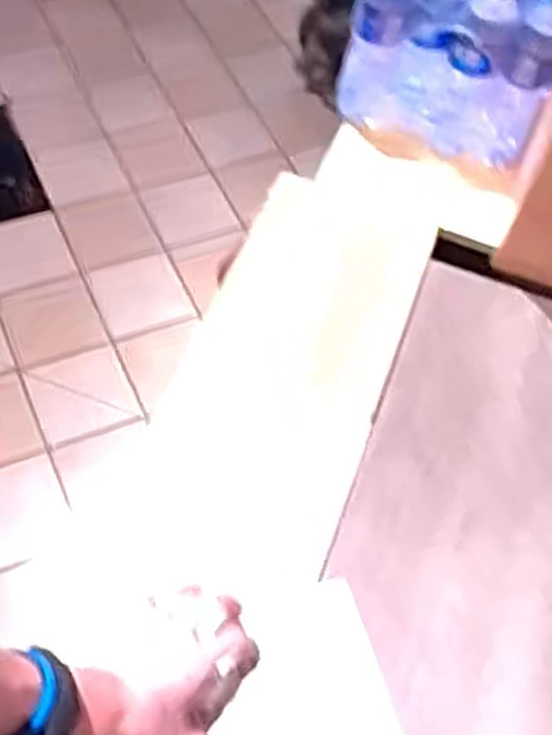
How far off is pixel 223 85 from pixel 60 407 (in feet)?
3.336

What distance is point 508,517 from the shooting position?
851 mm

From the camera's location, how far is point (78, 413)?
165.5 cm

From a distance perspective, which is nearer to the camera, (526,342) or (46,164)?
(526,342)

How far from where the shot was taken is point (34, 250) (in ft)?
6.067

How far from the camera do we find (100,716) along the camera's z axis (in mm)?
592

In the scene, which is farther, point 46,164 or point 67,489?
point 46,164

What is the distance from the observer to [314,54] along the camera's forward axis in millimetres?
2100

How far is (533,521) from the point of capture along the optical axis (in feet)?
2.796

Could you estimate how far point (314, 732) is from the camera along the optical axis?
725 millimetres

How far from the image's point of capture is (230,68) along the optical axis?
7.318 feet

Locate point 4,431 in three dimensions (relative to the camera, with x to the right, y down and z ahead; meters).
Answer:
(-0.511, 0.120, 1.627)

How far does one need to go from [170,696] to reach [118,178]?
5.052 feet

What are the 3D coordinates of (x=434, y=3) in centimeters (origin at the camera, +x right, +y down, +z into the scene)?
(17.4, -40.2, 96.6)

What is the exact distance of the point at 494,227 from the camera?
3.548 feet

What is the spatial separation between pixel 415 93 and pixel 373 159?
0.309 feet

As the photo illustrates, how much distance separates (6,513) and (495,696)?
1.022m

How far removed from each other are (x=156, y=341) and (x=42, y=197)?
0.461 meters

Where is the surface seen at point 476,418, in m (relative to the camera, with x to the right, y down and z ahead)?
(0.204, 0.052, 0.908)

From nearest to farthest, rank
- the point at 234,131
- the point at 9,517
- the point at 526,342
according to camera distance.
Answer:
the point at 526,342
the point at 9,517
the point at 234,131

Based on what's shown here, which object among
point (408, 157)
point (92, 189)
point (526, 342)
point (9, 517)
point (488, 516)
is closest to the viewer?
point (488, 516)

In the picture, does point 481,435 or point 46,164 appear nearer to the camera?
point 481,435

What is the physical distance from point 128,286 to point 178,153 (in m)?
0.390
